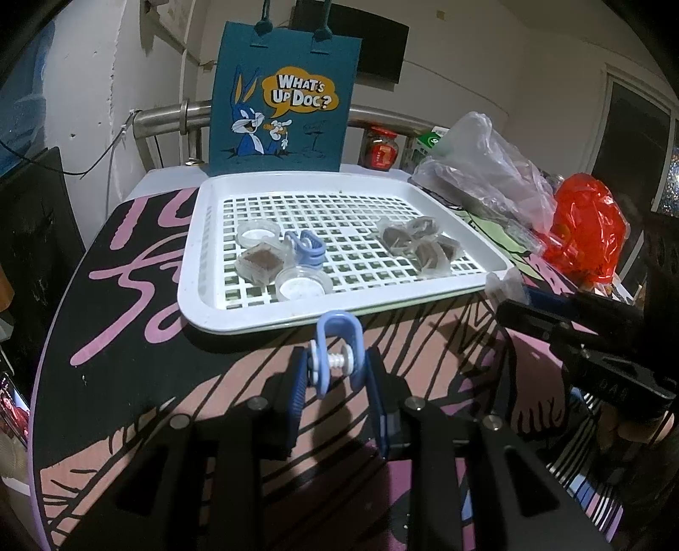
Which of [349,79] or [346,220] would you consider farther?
[349,79]

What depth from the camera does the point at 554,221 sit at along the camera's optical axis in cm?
37.2

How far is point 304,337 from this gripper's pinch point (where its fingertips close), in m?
0.05

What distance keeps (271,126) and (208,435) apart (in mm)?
484

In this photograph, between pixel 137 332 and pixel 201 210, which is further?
pixel 201 210

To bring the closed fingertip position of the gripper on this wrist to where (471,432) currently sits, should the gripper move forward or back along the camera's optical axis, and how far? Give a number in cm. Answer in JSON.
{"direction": "back", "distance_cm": 6.3}

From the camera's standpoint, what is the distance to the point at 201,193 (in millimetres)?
255

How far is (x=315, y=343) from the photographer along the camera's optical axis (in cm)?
11.9

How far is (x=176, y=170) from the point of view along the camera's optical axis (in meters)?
0.41

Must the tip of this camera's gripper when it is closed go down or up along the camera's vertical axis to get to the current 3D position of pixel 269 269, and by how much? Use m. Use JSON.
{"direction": "up", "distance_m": 0.047}

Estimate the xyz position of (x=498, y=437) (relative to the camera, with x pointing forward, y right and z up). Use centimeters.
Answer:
(5.7, 4.8, -4.5)

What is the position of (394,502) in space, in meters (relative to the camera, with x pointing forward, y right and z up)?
(0.100, 0.030, -0.114)

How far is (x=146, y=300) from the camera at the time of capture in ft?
0.56

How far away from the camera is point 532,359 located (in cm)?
19.0

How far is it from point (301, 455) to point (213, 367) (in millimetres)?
77

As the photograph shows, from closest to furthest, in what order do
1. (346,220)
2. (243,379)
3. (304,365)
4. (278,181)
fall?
(304,365), (243,379), (346,220), (278,181)

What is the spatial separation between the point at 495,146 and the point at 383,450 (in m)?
0.54

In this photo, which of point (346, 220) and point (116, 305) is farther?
point (346, 220)

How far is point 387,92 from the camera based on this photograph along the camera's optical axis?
1409mm

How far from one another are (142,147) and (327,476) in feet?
2.19

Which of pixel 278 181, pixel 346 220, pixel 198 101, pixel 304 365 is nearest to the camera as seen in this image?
pixel 304 365

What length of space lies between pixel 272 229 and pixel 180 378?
0.532 ft

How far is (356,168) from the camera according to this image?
56.4 cm

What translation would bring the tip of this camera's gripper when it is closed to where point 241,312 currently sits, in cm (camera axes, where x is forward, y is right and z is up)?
(0.8, -5.3, 2.0)

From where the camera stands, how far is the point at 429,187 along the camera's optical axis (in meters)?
0.49

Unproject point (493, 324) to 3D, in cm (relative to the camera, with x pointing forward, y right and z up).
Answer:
(22.0, 15.3, -3.8)

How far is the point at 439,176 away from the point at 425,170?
0.04 m
